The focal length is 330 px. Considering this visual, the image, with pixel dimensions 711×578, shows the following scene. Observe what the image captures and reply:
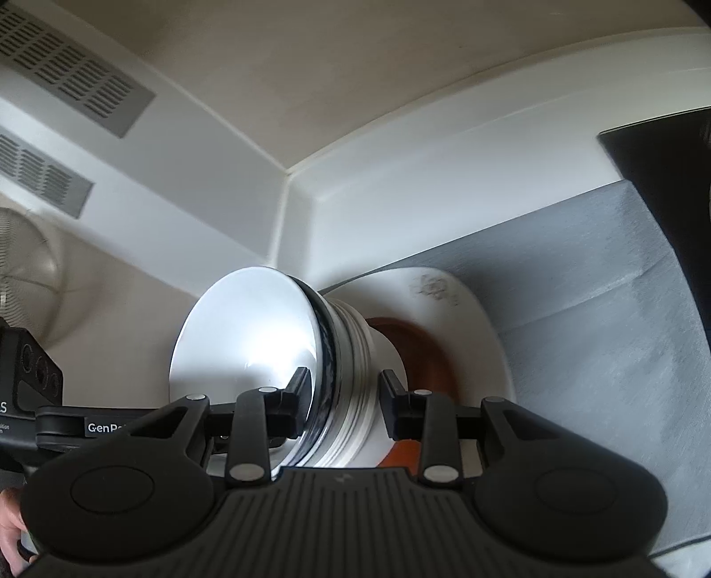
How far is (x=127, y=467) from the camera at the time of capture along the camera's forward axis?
4.9 centimetres

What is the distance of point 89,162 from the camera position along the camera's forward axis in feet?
0.68

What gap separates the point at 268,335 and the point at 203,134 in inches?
10.95

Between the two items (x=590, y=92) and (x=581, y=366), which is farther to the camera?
(x=590, y=92)

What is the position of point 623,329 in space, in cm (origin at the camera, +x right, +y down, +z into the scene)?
(18.6, 2.2, 16.6)

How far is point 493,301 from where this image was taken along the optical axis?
0.24 meters

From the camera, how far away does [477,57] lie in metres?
0.25

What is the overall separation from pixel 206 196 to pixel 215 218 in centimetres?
2.6

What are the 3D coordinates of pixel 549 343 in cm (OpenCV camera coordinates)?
(13.9, 3.2, 19.9)

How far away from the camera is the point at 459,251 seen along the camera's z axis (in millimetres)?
273

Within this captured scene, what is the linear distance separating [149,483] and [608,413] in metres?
0.24

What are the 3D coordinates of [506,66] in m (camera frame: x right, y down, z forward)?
(0.161, -0.236, 0.249)

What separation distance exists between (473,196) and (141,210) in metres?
0.32

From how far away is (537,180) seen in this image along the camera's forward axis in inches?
9.81

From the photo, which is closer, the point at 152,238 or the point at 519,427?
the point at 519,427

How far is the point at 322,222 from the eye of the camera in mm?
407

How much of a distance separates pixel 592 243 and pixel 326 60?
29.4 cm

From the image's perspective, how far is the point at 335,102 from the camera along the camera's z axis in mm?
317

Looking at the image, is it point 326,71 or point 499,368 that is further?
point 326,71

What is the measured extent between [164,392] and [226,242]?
21.2 centimetres

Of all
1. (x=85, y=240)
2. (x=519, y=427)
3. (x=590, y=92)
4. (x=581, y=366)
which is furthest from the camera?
(x=85, y=240)

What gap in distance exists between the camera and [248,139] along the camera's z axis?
0.36 metres

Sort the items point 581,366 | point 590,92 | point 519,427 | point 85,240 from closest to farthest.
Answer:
1. point 519,427
2. point 581,366
3. point 590,92
4. point 85,240
